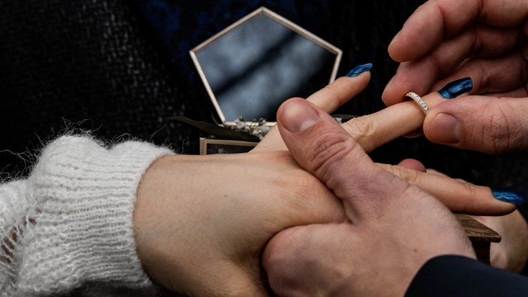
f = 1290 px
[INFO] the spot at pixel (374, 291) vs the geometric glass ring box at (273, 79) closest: spot at pixel (374, 291)
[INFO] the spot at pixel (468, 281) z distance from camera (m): 0.46
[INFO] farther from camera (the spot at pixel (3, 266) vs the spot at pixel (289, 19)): spot at pixel (289, 19)
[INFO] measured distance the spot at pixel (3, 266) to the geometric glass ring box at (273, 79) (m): 0.15
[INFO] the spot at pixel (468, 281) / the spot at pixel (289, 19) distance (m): 0.19
